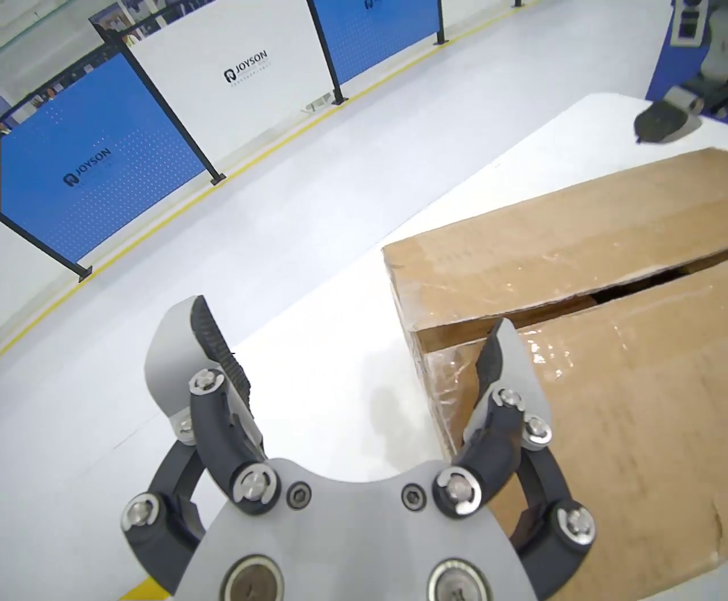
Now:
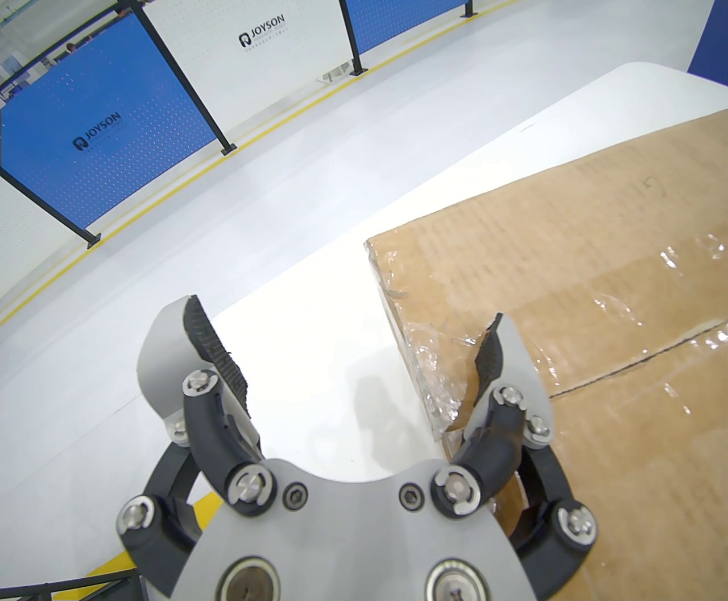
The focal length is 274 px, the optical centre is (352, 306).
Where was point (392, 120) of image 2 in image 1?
[375, 147]
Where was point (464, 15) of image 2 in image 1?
[436, 42]
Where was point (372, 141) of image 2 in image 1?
[357, 167]
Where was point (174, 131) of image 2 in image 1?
[164, 164]
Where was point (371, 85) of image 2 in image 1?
[353, 113]
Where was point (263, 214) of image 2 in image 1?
[255, 241]
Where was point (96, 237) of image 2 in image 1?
[88, 270]
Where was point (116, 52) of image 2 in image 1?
[104, 90]
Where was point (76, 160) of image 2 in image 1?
[67, 196]
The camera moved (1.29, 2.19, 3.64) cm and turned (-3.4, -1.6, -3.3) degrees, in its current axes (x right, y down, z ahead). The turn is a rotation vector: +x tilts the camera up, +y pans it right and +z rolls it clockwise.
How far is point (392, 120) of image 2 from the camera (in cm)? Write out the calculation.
Match in image 1: (375, 147)
Lens distortion: small
With the camera's turn undone = (375, 147) rotated by (3.4, 1.6, 3.3) degrees = (394, 126)
Disparity in y = 126 - 120 = 6 px, too small to triangulate
Estimated depth ≈ 185.7 cm
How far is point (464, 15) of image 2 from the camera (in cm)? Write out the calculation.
Match in image 1: (436, 42)
Lens distortion: too large to triangulate
Estimated depth ≈ 260.4 cm
